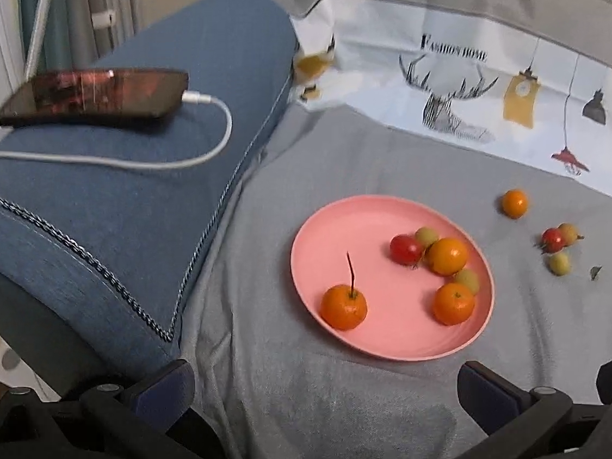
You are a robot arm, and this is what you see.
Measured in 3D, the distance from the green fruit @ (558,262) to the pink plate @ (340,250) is 26.1 cm.
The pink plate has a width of 19.6 cm.
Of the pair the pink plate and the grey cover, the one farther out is the grey cover.
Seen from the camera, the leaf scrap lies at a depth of 43.5 cm.
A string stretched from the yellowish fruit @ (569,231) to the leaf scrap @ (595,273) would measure 6.5 cm.
